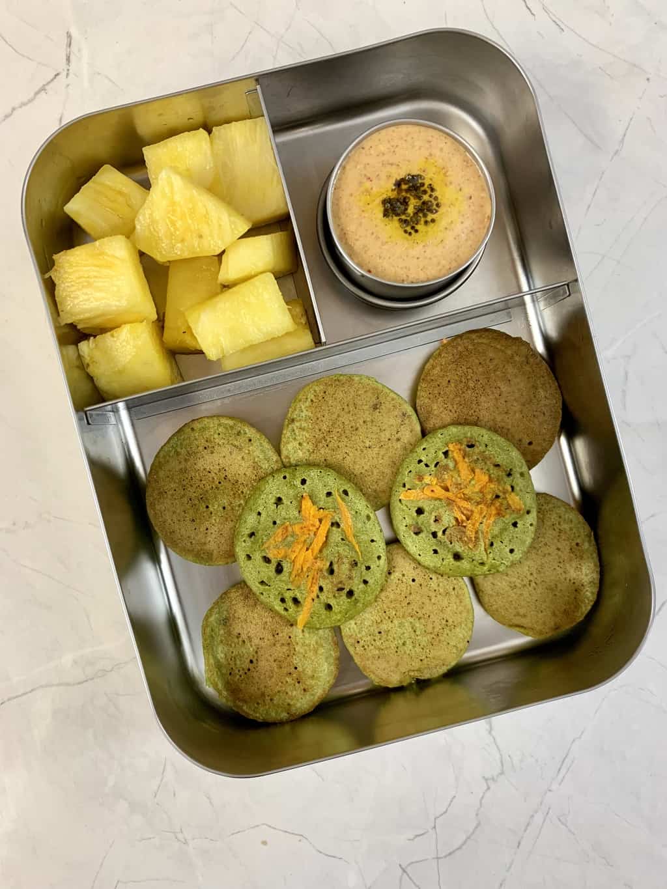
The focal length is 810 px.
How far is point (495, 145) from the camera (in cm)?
27.5
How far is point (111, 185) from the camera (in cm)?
24.7
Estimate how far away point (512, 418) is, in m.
0.262
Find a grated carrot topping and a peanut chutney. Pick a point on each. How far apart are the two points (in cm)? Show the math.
Grated carrot topping: at (308, 547), depth ≈ 25.0 cm
Peanut chutney: at (411, 204), depth ≈ 24.0 cm
Gap across the image ≈ 10.8 cm
Depth gap = 25.0 - 24.0 = 1.0 cm
Straight-line distance = sqrt(gap across the image^2 + depth gap^2) = sqrt(10.8^2 + 1.0^2) = 10.8 cm
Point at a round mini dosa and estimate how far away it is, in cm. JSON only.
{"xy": [335, 557], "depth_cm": 25.1}
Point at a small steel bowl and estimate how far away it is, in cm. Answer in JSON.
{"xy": [382, 282], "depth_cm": 23.8}
